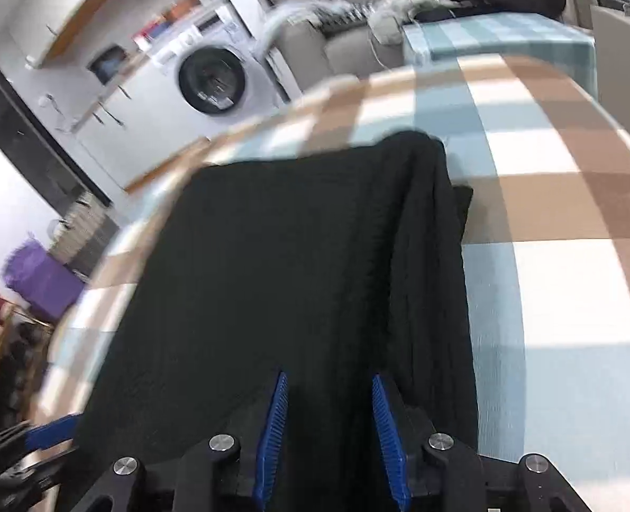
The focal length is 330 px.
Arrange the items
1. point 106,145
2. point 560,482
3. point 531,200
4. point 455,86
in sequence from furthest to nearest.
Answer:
point 106,145 > point 455,86 > point 531,200 > point 560,482

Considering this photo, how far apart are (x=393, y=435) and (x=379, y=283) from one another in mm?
80

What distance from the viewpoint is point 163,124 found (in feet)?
7.174

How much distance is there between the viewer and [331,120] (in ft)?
1.256

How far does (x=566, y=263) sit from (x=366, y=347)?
122 millimetres

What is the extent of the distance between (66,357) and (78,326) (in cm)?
5.4

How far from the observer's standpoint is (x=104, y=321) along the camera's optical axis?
33.9cm

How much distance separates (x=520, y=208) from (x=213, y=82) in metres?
2.191

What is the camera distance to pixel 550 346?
0.116m

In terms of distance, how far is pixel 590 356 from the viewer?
0.102 meters

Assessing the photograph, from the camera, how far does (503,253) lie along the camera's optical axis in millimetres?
161

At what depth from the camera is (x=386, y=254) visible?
154 mm

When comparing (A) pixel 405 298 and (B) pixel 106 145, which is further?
(B) pixel 106 145

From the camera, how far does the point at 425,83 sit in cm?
35.9

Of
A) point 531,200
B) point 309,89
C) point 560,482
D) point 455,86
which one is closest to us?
point 560,482

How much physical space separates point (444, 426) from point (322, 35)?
72.70 inches

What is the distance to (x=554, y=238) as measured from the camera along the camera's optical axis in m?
0.149

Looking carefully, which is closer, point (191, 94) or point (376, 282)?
point (376, 282)

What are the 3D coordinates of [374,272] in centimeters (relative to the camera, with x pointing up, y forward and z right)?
(-0.7, 14.7, 2.7)

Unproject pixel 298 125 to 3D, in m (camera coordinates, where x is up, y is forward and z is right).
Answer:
(0.183, 0.421, -0.024)

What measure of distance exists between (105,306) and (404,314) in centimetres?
39.4

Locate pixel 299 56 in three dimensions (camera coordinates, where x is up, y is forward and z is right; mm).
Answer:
(1075, 1485, -86)
